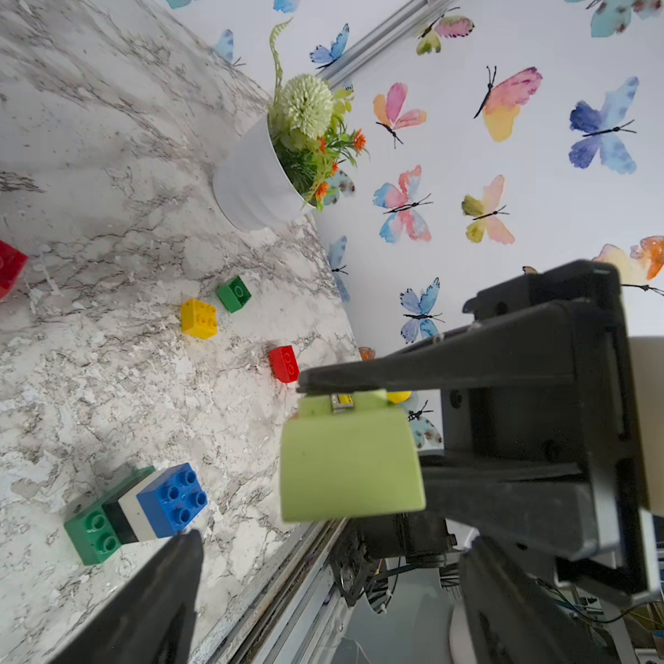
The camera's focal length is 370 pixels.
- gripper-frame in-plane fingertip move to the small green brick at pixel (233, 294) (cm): left by 11.4, down by 7.0
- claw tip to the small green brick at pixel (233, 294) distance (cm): 38.3
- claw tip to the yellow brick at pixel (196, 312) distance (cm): 33.4
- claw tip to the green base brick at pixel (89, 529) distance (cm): 22.8
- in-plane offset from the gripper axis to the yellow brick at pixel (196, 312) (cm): left by 13.8, down by 6.5
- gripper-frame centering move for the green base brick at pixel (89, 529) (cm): left by 15.8, down by 12.8
